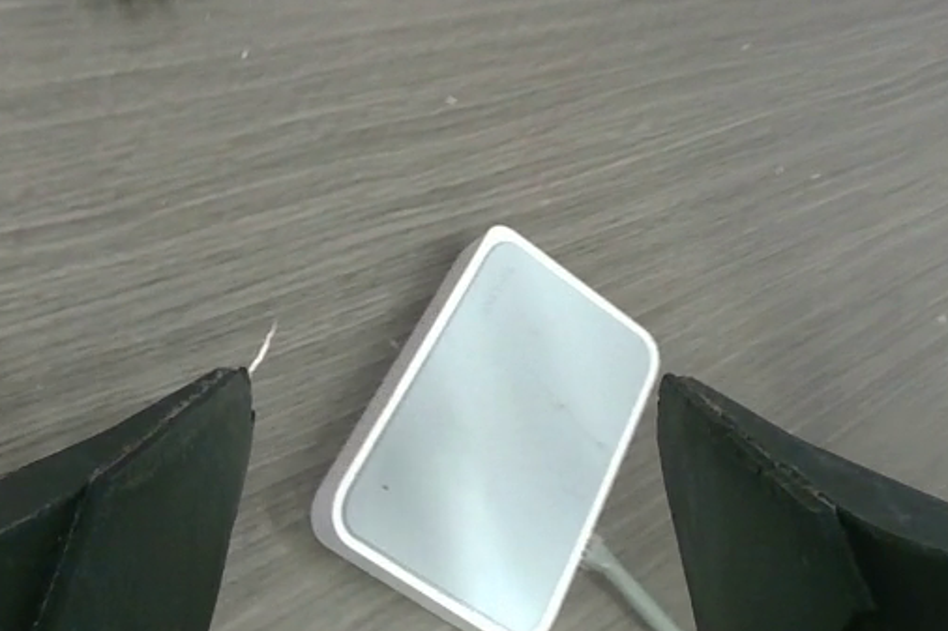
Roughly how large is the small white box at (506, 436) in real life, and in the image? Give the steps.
Physical span: about 10.4 cm
Edges: (410, 599), (592, 291)
Span in pixels = sqrt((592 - 410)^2 + (599 - 291)^2) = 358 px
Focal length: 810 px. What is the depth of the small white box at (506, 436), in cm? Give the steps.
Depth = focal length * physical span / span in pixels = 810 * 10.4 / 358 = 23.5 cm
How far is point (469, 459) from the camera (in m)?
0.218
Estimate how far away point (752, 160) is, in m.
0.335
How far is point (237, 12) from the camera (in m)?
0.247
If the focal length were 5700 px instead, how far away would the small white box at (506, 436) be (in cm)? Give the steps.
Depth = focal length * physical span / span in pixels = 5700 * 10.4 / 358 = 165.6 cm
